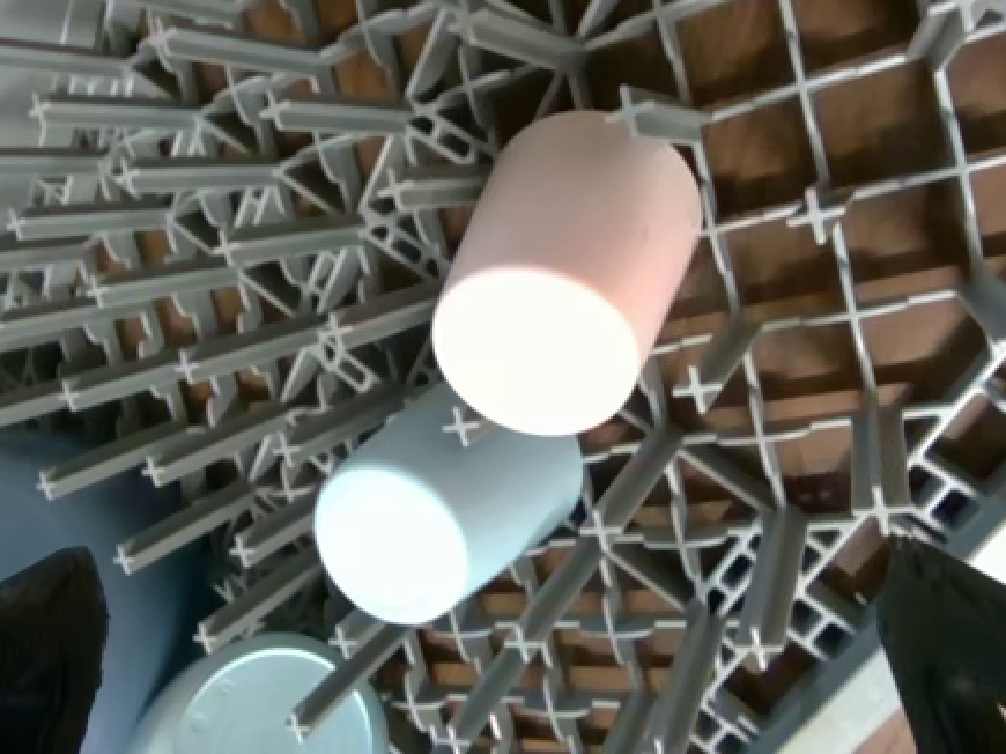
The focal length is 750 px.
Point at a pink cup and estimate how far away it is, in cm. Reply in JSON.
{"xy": [586, 223], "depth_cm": 20.1}
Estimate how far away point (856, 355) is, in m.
0.261
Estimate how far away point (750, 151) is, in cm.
26.6
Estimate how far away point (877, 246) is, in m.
0.254
